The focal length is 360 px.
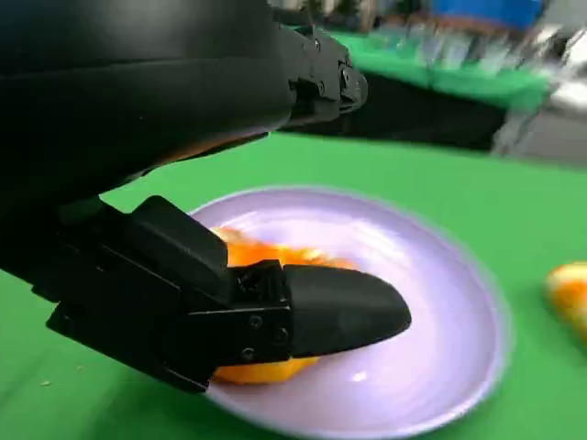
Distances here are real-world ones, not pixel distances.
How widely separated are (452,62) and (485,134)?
17.6 centimetres

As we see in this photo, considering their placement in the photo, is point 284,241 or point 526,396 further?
point 284,241

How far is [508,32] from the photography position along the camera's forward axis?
77.4cm

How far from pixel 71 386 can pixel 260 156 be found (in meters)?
0.33

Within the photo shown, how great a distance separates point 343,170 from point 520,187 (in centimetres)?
22.3

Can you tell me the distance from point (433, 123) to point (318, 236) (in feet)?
2.19

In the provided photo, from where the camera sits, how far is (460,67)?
31.14 inches

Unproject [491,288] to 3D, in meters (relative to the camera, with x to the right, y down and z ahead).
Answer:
(0.111, 0.039, 0.206)

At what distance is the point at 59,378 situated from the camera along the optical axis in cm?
15.6

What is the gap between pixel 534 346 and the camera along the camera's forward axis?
20.7cm

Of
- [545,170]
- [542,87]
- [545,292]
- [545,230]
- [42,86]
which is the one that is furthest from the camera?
[542,87]

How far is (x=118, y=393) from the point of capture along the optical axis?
0.503 ft

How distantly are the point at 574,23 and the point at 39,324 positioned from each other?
122.2cm

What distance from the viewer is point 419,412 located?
0.15 meters

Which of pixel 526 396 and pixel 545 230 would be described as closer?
pixel 526 396

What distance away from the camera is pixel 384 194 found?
1.224 feet

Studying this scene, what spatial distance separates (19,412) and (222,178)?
0.26 meters

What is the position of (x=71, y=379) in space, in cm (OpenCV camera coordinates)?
(-9.9, 7.0, 15.7)

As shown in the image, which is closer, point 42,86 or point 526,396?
point 42,86

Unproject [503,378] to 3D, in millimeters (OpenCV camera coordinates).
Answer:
(106, 81, 184)

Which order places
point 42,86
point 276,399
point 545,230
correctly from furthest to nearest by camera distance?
point 545,230 > point 276,399 > point 42,86

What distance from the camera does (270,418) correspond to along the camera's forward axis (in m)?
0.13

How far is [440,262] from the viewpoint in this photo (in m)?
0.24
